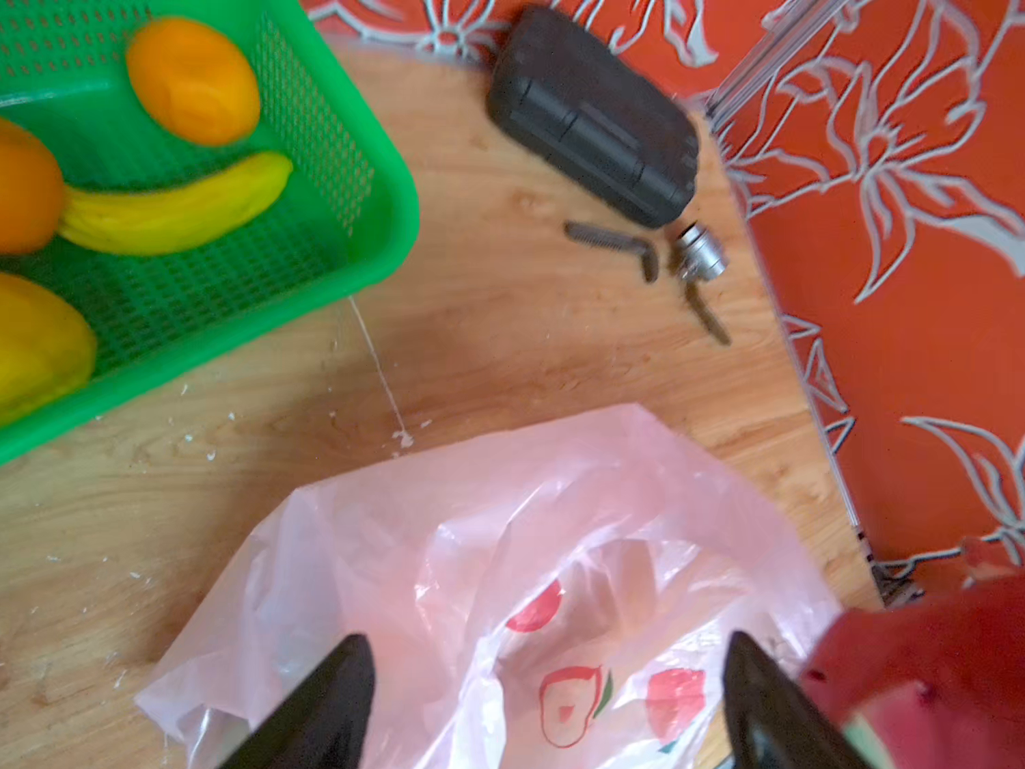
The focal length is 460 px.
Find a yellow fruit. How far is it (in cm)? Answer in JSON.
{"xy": [189, 72], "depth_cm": 31.0}
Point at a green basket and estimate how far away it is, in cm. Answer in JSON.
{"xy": [30, 58], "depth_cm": 29.7}
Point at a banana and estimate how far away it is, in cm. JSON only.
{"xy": [153, 223], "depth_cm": 29.7}
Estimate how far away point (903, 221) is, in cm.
58.3
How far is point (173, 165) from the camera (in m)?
0.34
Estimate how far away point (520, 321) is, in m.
0.45
